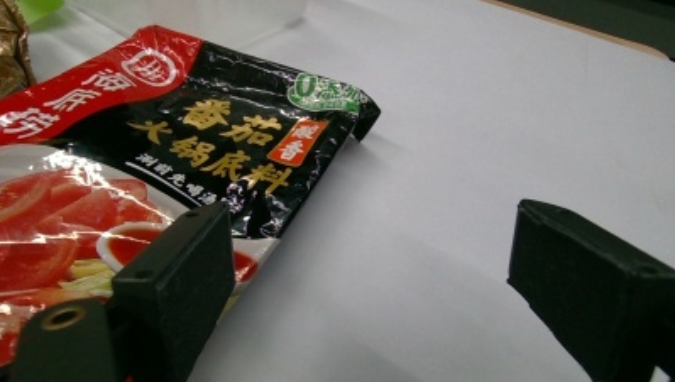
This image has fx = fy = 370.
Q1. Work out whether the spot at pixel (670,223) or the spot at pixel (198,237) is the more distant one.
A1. spot at pixel (670,223)

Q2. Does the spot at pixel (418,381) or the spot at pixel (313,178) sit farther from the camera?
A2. spot at pixel (313,178)

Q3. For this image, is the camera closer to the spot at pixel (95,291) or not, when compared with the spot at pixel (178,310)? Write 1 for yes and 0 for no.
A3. 0

